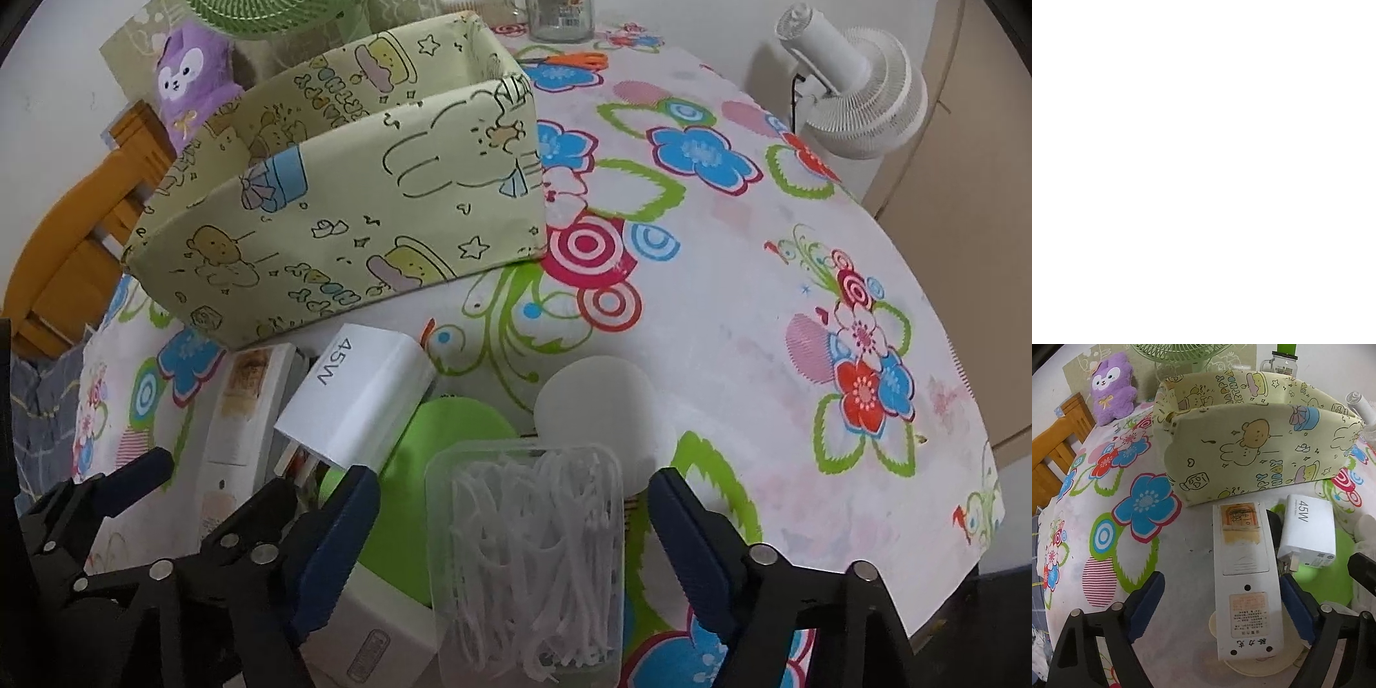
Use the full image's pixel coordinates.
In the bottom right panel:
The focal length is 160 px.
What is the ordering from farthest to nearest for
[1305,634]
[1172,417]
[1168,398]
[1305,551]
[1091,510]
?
[1091,510], [1168,398], [1305,551], [1172,417], [1305,634]

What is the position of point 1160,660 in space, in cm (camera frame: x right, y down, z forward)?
(-4.3, 12.3, 9.5)

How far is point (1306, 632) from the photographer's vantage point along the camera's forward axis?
0.053 metres

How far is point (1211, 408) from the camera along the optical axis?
3.03 inches

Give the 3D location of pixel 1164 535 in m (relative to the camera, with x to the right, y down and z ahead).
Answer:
(-0.038, 0.018, 0.153)

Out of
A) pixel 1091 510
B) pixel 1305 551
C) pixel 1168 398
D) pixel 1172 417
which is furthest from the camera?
pixel 1091 510

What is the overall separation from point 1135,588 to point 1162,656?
0.068m

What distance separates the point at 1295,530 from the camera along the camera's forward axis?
0.353ft

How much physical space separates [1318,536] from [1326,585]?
48 mm

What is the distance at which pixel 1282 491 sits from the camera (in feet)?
0.523

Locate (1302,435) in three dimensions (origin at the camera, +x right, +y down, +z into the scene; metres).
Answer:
(0.072, -0.064, 0.097)

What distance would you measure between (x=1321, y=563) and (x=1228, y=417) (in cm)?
12.7

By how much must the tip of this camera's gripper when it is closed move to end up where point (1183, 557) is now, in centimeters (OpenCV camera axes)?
(-3.1, -0.9, 1.4)

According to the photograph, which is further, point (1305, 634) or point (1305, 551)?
point (1305, 551)

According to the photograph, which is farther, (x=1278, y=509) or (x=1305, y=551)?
(x=1278, y=509)

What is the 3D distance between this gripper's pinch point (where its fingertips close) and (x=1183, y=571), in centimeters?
3.3

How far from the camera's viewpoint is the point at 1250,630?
3.15 inches

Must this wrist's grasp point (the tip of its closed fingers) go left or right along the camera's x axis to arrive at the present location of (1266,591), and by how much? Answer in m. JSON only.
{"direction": "right", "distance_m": 0.027}

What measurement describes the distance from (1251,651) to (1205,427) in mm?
139

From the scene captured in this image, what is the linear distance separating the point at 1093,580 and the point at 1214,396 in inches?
10.90

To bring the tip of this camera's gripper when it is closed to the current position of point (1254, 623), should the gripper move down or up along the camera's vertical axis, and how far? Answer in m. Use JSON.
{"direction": "down", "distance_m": 0.022}

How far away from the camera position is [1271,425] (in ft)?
0.285

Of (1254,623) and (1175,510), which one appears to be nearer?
(1254,623)

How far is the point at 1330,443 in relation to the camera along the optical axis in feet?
0.339

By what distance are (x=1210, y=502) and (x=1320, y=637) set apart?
0.144m

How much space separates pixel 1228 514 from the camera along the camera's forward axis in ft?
0.415

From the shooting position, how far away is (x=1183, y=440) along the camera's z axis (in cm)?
9.0
